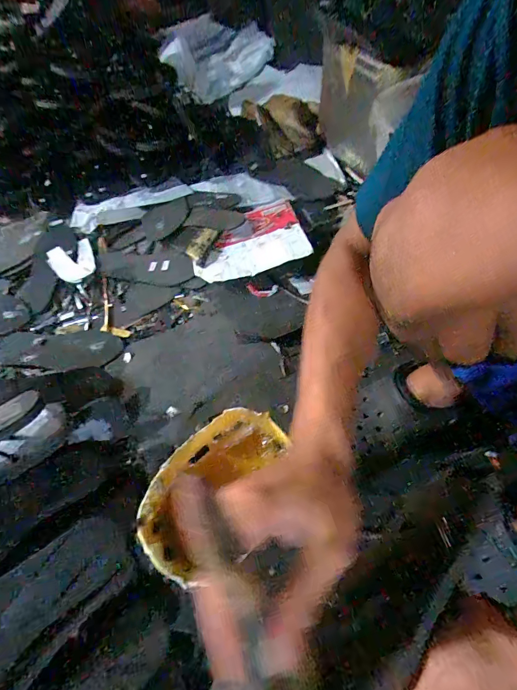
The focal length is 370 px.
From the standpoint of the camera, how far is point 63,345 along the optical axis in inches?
25.38

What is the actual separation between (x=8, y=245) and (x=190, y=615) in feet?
2.63

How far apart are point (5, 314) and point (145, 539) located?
0.54m

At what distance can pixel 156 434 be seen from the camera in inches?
22.02

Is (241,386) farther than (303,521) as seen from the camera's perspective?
Yes

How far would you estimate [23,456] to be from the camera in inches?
18.01

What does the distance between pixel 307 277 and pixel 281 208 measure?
0.21 metres

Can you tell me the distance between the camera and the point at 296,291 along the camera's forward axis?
2.250 feet

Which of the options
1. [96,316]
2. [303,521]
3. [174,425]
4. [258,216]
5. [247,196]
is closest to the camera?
[303,521]

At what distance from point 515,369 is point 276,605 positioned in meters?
0.22

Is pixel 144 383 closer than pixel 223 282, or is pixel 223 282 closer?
pixel 144 383

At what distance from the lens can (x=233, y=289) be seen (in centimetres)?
68.5

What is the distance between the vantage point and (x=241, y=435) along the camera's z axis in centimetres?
48.4

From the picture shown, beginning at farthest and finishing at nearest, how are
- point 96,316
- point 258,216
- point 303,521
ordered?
point 258,216 > point 96,316 > point 303,521

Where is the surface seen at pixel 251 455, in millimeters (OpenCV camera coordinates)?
(-9, 141, 474)

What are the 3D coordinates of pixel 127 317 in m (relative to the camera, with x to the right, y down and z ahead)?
(-0.255, -0.054, 0.720)

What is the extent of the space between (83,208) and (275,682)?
2.881ft

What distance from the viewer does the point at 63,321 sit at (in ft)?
2.31

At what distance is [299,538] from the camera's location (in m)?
0.21

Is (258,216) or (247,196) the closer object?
(258,216)

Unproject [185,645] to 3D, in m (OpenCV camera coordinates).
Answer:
(-0.080, 0.330, 0.406)

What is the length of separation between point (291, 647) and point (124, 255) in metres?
0.74

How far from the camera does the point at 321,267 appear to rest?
36.6cm
